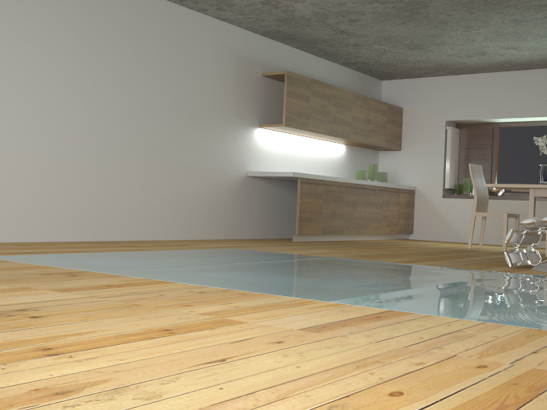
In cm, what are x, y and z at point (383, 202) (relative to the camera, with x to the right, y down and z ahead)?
(154, -3, 989)

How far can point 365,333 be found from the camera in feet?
7.20

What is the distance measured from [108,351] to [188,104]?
6.01m

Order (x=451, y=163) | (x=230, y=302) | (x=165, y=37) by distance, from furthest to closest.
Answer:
1. (x=451, y=163)
2. (x=165, y=37)
3. (x=230, y=302)

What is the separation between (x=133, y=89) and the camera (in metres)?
6.98

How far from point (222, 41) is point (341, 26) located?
135 centimetres

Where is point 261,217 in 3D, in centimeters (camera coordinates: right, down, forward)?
(-15, 16, 869)

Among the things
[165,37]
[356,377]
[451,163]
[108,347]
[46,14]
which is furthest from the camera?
[451,163]

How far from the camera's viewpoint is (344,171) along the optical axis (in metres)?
10.2

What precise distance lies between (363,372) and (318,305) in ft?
3.78

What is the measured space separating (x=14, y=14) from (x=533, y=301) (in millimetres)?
4710

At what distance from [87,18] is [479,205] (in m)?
4.85

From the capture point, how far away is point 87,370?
158 centimetres

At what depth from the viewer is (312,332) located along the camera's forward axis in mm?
2173

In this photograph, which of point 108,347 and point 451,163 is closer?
point 108,347

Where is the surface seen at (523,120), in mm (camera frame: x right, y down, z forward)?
(3565, -1204, 10053)

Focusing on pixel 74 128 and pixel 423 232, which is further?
pixel 423 232

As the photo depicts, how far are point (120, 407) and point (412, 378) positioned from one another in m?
0.67

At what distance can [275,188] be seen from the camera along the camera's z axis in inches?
351

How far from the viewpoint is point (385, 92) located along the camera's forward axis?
11055mm

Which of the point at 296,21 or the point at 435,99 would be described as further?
the point at 435,99

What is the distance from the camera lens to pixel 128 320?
7.43ft

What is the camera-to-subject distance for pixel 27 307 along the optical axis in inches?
96.5
